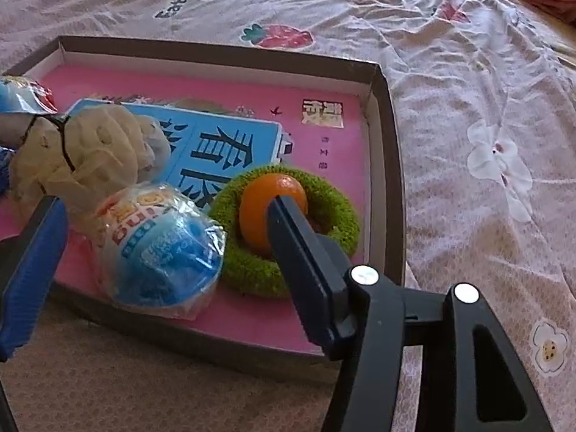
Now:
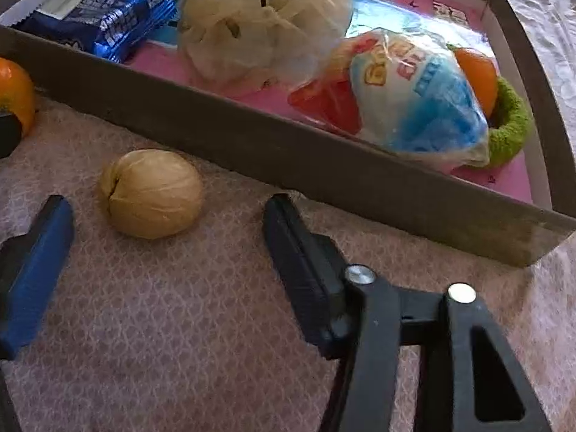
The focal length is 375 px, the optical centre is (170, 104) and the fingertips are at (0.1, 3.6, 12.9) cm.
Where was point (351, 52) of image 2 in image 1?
[98, 214]
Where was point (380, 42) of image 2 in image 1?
[113, 207]
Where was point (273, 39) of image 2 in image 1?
[70, 197]
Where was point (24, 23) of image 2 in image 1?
out of view
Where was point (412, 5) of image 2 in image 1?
[276, 113]
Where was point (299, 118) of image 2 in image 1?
[77, 267]
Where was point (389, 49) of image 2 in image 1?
[113, 215]
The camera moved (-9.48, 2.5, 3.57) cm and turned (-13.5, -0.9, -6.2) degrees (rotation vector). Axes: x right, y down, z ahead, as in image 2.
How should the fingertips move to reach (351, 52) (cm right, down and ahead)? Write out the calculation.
Match in image 1: (98, 214)
Lens distortion: too large to triangulate
Depth by eye ≈ 12.1 cm
Right of the camera ≈ 6.4 cm
Down from the camera ≈ -1.8 cm
Offset = (right, down, depth) - fingertips = (6.4, -1.8, 12.1) - (0.1, 3.6, 12.9) = (6.3, -5.4, -0.8) cm
Would closing now pinch that exact spot? no
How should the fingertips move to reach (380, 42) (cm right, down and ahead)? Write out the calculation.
Match in image 1: (113, 207)
Lens distortion: too large to triangulate
Depth by eye ≈ 11.4 cm
Right of the camera ≈ 7.3 cm
Down from the camera ≈ -2.2 cm
Offset = (right, down, depth) - fingertips = (7.3, -2.2, 11.4) - (0.1, 3.6, 12.9) = (7.2, -5.8, -1.5) cm
Would closing now pinch that exact spot? no
